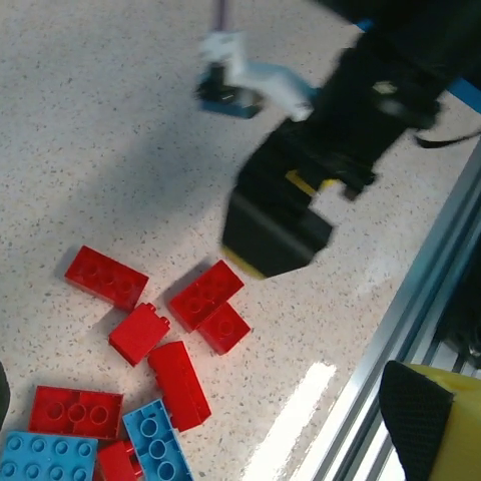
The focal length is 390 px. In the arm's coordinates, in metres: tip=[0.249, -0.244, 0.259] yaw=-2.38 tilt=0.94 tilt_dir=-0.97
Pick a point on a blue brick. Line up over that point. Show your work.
Blue brick: at (33, 456)
Spot straight below the gripper: (129, 412)
Error right in the image ≈ -0.064 m
Error up in the image ≈ -0.030 m
Image right, in the arm's axes = (cos(yaw), sin(yaw)) = (cos(-2.38), sin(-2.38)) = (-0.724, -0.690)
Image up, in the arm's axes = (-sin(yaw), cos(yaw)) = (0.690, -0.724)
Move = error right × image right + error up × image up = -0.064 × (-0.724, -0.690) + (-0.030) × (0.690, -0.724) = (0.026, 0.066) m
New position = tip + move = (0.249, -0.244) + (0.026, 0.066) = (0.275, -0.178) m
Length of the move = √(0.026² + 0.066²) = 0.071 m
Lined up to begin with (within 0.02 m)? 0.071 ≥ 0.02, so no
